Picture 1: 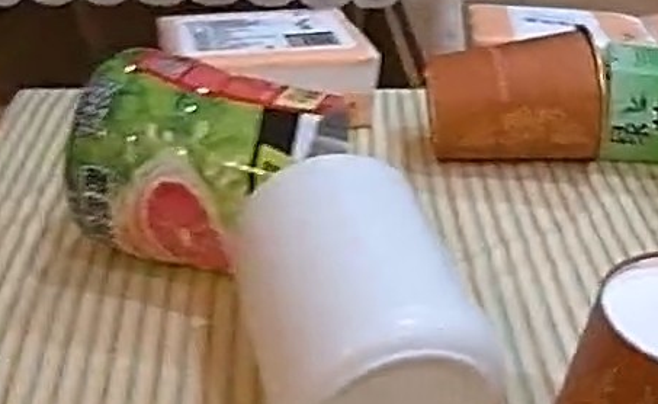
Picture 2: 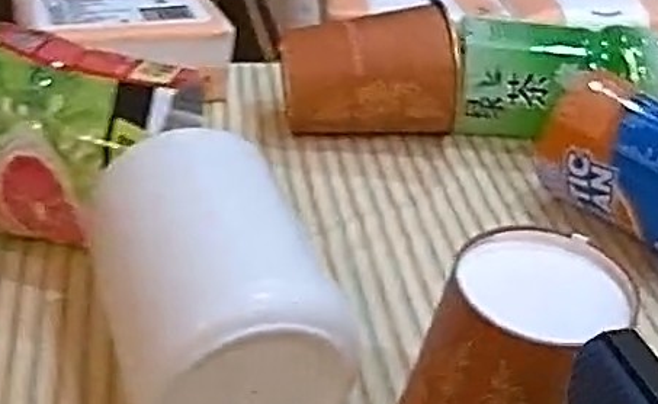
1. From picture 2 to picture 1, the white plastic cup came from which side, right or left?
Left.
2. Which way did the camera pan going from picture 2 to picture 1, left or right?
Left.
